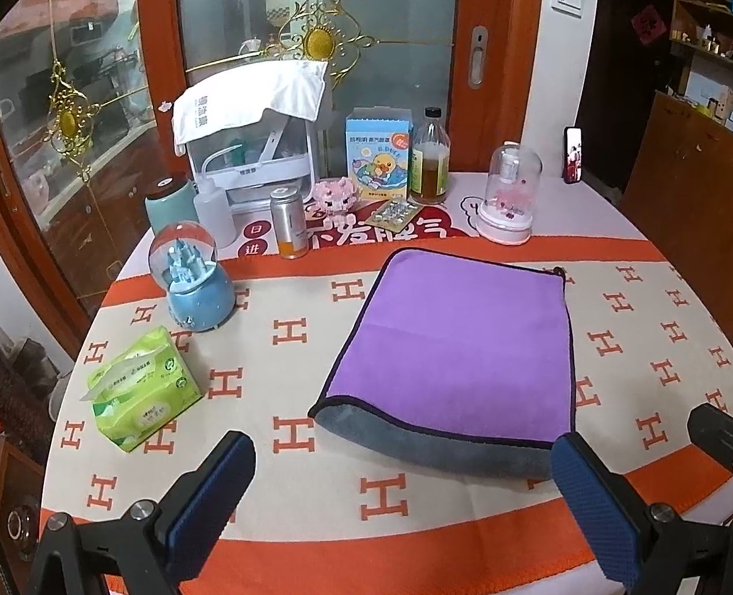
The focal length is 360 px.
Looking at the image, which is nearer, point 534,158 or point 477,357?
point 477,357

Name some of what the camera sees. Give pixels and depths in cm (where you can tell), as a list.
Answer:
- green tissue pack (141,388): 33.4 cm
- phone (572,154): 77.8 cm
- glass dome (509,197)
- purple towel (459,347): 42.9 cm
- round table (402,572): 24.7 cm

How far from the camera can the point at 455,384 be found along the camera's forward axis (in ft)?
1.281

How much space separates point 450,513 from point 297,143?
0.644 meters

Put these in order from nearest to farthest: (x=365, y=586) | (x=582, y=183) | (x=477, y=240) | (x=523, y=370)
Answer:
1. (x=365, y=586)
2. (x=523, y=370)
3. (x=477, y=240)
4. (x=582, y=183)

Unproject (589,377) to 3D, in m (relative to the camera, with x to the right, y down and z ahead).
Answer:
(0.289, 0.099, 0.387)

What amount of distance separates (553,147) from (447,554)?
94.2 centimetres

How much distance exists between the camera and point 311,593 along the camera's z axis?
23.4 cm

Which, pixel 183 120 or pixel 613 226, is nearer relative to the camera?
pixel 183 120

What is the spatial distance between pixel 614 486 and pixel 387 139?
665 mm

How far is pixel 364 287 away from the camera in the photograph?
523mm

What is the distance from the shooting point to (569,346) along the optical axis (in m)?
0.420

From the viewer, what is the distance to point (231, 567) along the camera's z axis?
249 mm

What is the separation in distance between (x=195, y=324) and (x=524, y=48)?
867mm

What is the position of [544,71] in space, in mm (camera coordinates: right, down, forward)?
(408, -565, 654)

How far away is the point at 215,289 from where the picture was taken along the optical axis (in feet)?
1.495

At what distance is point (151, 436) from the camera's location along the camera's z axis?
352mm

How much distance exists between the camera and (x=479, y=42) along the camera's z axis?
627 millimetres
